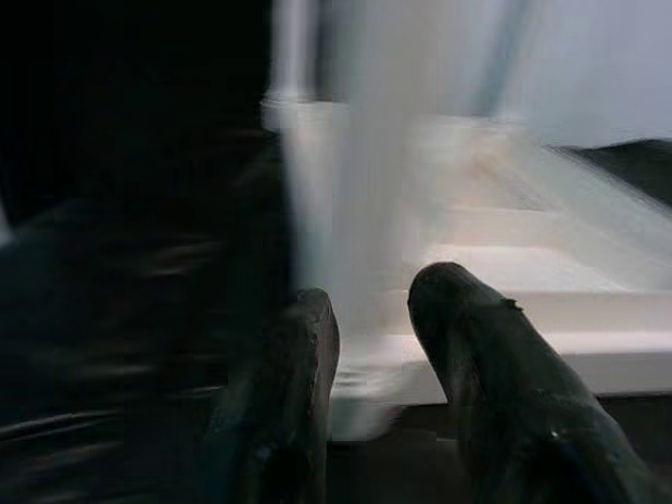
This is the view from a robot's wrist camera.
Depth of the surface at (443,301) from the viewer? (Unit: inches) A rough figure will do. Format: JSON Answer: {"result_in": 3}
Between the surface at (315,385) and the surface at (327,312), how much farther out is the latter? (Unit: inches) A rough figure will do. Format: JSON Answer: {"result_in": 1}
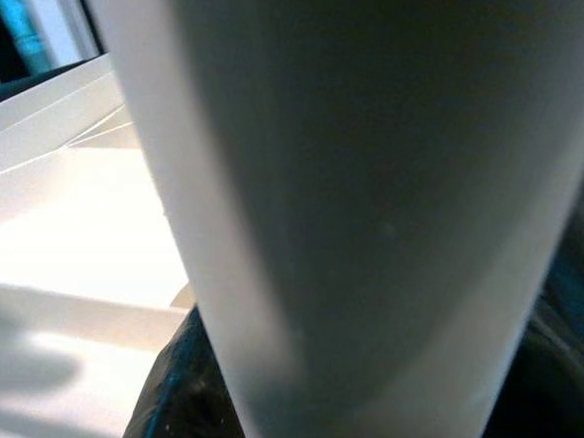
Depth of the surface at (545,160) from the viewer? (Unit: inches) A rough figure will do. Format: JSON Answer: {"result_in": 3}
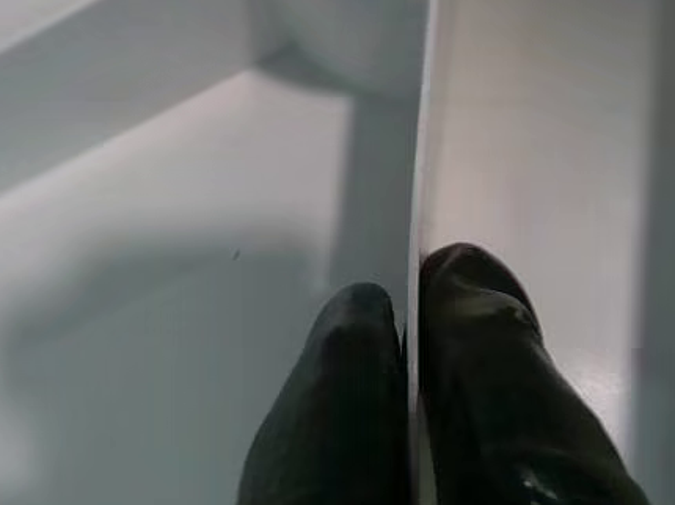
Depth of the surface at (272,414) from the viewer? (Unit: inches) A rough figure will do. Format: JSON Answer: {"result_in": 3}
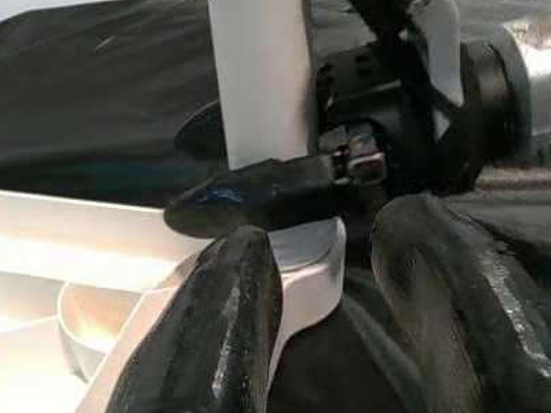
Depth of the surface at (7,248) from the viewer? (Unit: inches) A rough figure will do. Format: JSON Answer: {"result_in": 11}
